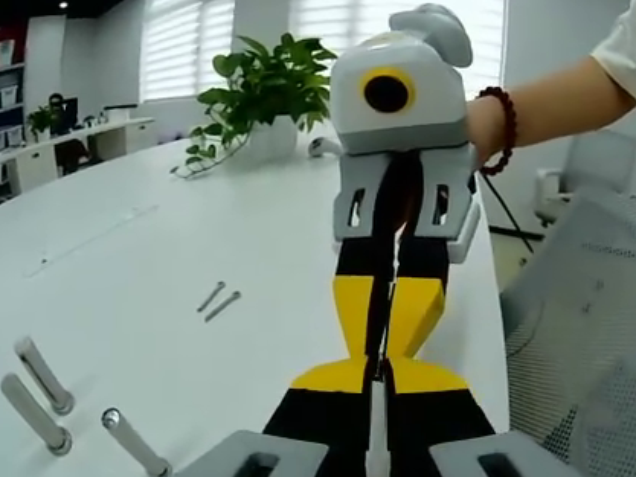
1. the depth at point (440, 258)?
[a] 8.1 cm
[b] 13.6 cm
[b] 13.6 cm
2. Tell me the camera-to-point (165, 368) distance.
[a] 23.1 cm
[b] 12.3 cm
[a] 23.1 cm
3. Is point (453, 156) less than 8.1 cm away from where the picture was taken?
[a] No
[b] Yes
[a] No
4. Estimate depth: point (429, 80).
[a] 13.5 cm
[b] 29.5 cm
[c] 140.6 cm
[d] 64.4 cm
[a] 13.5 cm
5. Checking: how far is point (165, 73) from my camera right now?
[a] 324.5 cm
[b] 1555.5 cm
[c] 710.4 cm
[a] 324.5 cm
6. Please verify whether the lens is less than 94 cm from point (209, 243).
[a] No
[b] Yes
[b] Yes
